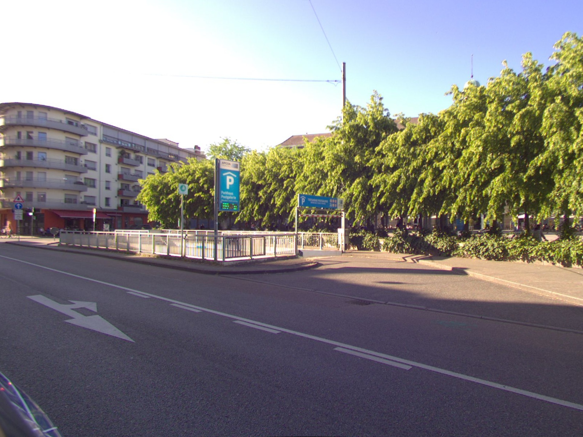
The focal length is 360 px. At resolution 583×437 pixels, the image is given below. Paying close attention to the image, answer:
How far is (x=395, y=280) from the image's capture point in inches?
406

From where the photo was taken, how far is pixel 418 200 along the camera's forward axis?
1576 cm

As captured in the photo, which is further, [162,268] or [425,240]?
[425,240]

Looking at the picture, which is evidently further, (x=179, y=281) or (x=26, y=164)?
(x=26, y=164)

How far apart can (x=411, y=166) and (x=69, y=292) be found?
45.0ft

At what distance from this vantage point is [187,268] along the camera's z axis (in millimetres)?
13448

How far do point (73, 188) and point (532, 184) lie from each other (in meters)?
60.0

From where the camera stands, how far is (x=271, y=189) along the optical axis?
26912mm

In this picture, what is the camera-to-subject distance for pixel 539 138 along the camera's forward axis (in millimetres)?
12235

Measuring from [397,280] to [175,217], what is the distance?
28.1 m

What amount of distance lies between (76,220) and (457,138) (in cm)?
6019

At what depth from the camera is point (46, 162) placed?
54.3 m

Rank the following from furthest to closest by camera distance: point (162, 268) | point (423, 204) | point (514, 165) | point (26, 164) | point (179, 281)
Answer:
point (26, 164) → point (423, 204) → point (162, 268) → point (514, 165) → point (179, 281)

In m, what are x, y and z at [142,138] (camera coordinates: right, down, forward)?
(-28.35, -14.78, 70.74)

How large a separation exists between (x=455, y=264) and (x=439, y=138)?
5170 mm

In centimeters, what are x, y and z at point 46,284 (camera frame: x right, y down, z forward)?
(-620, 165, 956)

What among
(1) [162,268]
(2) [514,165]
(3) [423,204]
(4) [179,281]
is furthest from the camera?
(3) [423,204]

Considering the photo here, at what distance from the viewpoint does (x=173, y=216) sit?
117 ft

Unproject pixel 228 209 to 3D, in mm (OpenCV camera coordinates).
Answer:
(-2487, -336, 14605)

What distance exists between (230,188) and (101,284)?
6375 mm

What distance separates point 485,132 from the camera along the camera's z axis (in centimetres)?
1324

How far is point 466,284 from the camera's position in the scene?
9402 millimetres

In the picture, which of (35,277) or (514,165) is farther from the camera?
(514,165)
